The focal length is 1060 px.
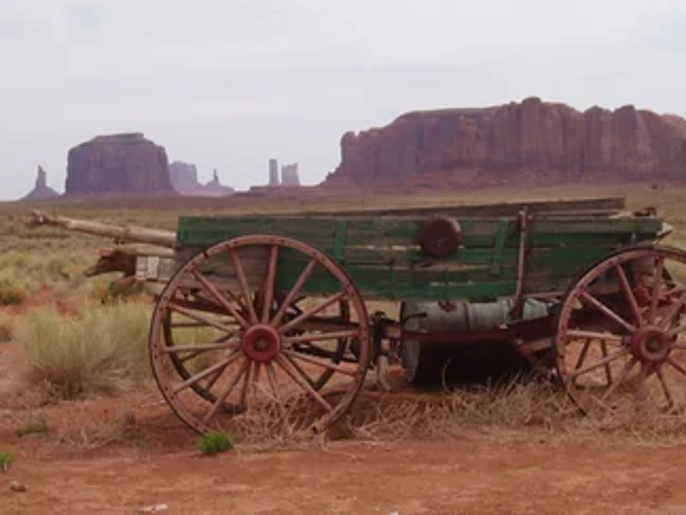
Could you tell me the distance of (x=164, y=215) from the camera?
61331 millimetres

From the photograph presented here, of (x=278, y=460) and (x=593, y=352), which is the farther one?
(x=593, y=352)

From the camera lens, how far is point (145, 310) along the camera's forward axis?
402 inches

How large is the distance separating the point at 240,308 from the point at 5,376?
11.6 feet

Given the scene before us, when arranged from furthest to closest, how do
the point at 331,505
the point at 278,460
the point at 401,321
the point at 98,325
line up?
the point at 98,325, the point at 401,321, the point at 278,460, the point at 331,505

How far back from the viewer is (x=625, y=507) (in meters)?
4.81

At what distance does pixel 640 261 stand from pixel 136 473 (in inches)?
135

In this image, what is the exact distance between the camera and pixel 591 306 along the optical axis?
6.86 meters

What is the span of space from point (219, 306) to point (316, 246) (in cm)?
77

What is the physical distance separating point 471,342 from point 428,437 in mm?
970

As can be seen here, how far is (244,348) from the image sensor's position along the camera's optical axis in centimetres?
652

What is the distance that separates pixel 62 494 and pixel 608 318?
3.61 meters

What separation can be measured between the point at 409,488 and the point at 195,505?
1.04 metres

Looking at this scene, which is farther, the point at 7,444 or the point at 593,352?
the point at 593,352

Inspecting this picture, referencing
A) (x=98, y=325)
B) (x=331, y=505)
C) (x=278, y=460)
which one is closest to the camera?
(x=331, y=505)

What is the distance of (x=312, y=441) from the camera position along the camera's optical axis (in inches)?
248

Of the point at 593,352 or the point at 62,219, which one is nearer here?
the point at 62,219

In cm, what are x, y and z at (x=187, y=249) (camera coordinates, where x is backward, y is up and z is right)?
(-682, 5, -99)

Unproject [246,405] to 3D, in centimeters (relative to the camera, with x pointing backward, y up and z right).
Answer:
(-668, -93, -60)

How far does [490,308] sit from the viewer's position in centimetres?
710

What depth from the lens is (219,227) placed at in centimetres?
681

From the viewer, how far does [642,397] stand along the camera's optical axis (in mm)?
6638

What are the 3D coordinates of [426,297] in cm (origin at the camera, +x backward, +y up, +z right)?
(-666, -25, 53)
